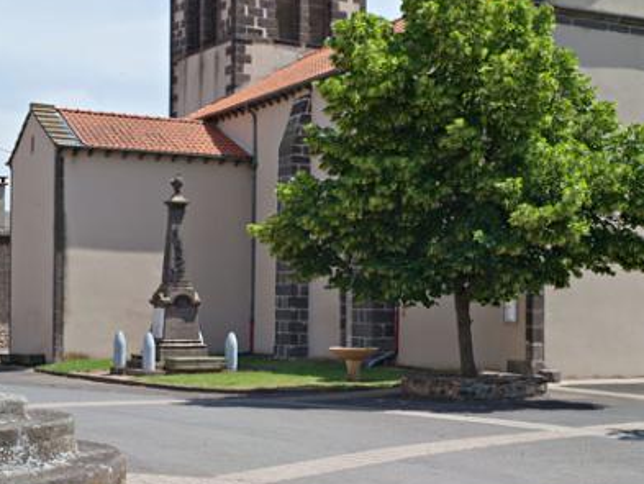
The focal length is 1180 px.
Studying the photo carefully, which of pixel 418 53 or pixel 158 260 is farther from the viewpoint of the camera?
pixel 158 260

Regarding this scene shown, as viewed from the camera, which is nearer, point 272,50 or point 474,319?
point 474,319

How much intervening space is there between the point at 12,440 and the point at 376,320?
1855cm

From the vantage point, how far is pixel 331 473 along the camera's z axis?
11.3m

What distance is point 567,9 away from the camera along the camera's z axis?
23.3 m

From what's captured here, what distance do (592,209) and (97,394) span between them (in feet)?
29.1

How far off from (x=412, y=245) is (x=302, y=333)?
1003cm

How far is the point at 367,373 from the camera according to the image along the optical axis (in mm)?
24110

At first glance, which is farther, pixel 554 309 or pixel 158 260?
pixel 158 260

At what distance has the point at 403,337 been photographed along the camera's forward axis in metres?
25.8

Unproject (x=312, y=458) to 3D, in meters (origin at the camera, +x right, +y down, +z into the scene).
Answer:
(-0.10, 2.21, 12.24)

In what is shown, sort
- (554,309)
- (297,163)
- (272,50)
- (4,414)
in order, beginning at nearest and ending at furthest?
1. (4,414)
2. (554,309)
3. (297,163)
4. (272,50)

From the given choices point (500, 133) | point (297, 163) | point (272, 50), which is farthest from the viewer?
point (272, 50)

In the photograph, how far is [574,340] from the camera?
2310cm

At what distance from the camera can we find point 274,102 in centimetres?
2992

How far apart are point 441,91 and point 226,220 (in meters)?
13.0

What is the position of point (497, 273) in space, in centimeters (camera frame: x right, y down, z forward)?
(274, 48, 1869)

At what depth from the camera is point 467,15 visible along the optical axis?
1894 cm

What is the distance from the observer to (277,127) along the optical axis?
97.8ft

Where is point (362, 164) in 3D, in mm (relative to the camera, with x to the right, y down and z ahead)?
(646, -1223, 18752)

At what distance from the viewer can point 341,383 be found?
21.8 meters

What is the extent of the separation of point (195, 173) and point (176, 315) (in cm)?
646

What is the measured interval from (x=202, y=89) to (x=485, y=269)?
21.4 metres
